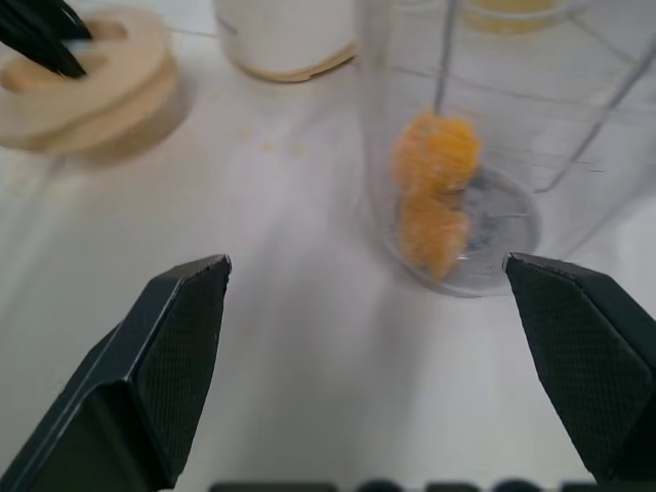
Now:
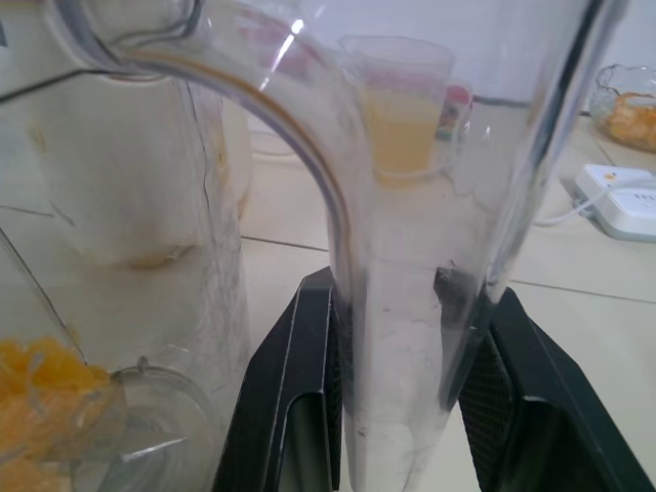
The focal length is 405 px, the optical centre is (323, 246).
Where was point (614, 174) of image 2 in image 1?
out of view
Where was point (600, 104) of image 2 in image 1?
out of view
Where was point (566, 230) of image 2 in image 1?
out of view
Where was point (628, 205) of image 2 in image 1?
out of view
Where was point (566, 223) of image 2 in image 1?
out of view
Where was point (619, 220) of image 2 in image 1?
out of view
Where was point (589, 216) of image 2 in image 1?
out of view
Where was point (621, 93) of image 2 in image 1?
out of view
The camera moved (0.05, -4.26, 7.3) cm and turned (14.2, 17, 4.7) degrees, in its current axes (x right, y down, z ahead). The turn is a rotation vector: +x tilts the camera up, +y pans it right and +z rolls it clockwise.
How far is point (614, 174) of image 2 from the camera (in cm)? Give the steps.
In image 1: out of view, so can't triangulate
Depth by eye ≈ 36.1 cm
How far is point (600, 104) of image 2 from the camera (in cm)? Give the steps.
In image 1: out of view, so can't triangulate
Depth by eye ≈ 49.6 cm
